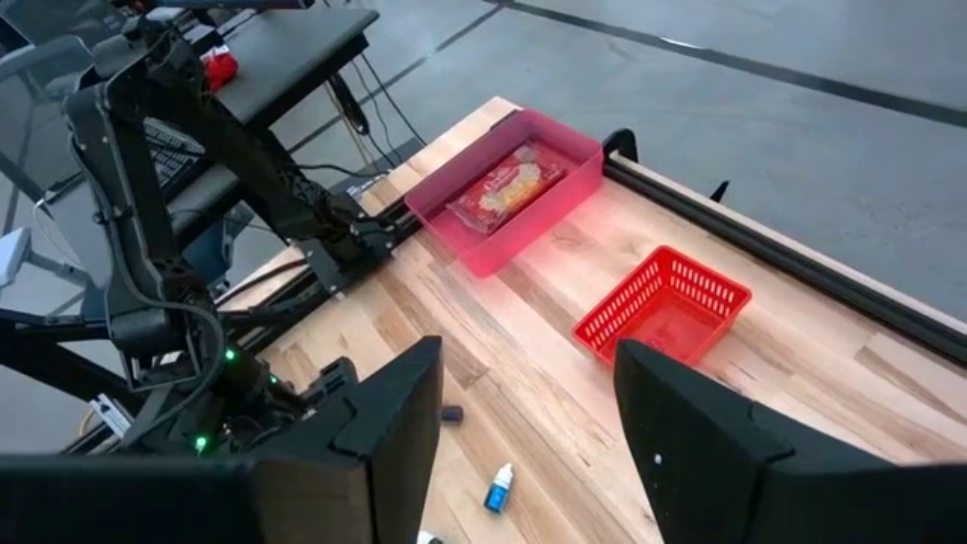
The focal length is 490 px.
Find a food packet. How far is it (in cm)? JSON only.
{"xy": [525, 174], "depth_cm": 77.6}
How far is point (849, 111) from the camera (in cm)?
177.8
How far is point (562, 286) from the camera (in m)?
0.641
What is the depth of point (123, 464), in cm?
3.5
